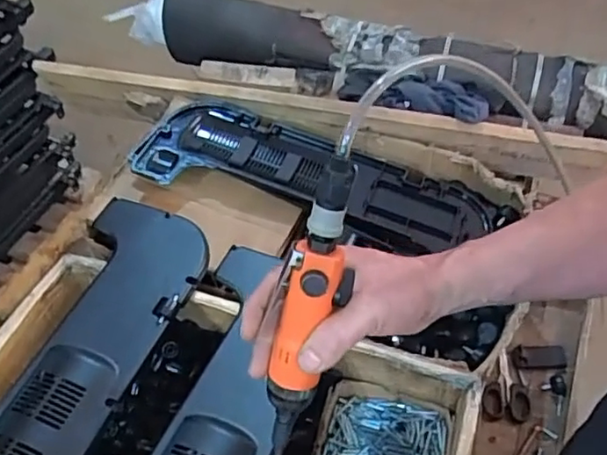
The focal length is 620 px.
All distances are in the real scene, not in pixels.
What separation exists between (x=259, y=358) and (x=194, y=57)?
0.805 metres

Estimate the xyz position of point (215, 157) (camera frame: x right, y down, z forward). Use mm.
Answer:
(-125, -99, 895)

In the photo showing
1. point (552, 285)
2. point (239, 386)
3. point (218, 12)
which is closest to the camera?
point (552, 285)

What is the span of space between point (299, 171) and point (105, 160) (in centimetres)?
142.5

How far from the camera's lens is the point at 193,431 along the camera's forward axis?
62.2cm

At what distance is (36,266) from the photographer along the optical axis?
1.766 meters

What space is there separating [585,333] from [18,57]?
1.486 m

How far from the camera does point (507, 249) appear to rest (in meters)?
0.487

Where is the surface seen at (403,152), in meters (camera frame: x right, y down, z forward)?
(0.150, -0.113, 0.931)

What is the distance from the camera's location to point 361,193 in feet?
2.804

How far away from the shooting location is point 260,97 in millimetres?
952

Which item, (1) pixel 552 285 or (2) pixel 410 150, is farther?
(2) pixel 410 150

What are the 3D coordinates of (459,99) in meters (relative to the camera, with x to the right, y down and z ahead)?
(0.225, -0.184, 0.889)

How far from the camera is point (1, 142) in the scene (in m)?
1.821

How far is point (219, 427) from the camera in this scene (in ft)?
2.031

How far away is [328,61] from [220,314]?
0.480 meters

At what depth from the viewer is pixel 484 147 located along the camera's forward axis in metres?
0.910

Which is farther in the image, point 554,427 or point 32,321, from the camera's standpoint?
point 554,427

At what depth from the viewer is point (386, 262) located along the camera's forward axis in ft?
1.574

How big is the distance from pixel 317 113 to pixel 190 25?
0.351m

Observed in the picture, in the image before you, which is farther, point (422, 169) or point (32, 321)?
point (422, 169)

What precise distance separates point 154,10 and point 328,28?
1.137 ft

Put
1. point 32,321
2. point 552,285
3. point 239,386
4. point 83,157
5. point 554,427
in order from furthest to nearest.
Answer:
point 83,157
point 554,427
point 32,321
point 239,386
point 552,285
